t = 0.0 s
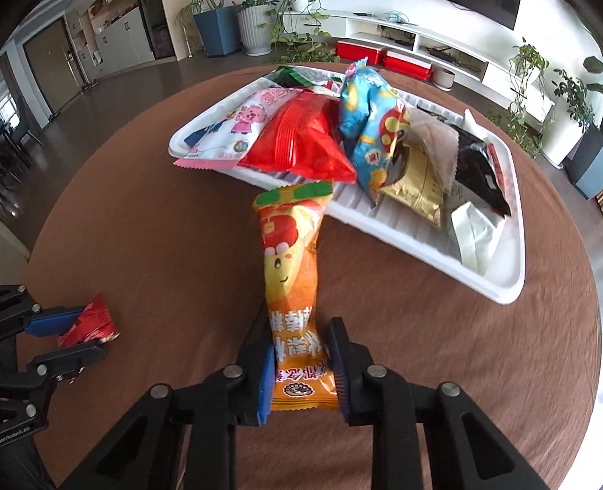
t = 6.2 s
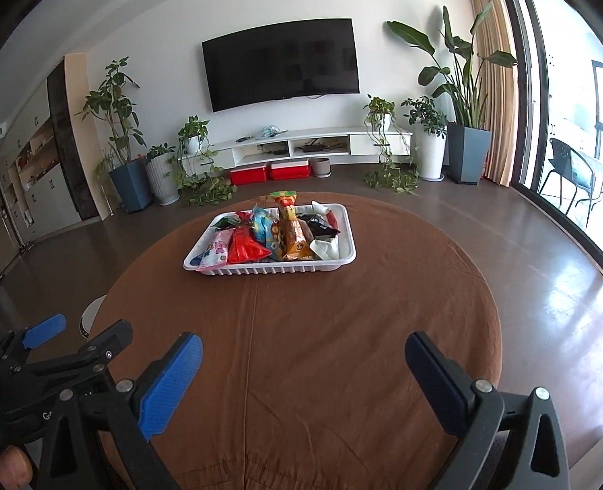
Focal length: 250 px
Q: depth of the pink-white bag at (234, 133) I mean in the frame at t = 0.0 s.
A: 144 millimetres.
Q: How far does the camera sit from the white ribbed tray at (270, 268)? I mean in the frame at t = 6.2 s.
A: 359 millimetres.
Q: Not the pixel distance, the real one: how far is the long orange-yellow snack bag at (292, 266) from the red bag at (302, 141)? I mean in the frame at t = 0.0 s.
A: 79 millimetres.
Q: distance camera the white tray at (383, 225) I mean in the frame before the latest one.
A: 116 millimetres.
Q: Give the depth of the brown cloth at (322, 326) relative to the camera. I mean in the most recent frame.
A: 280 millimetres.
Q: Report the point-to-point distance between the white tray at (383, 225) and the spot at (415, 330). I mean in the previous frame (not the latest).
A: 58 millimetres.
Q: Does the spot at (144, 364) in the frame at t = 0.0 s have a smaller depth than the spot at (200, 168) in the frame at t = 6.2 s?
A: Yep.
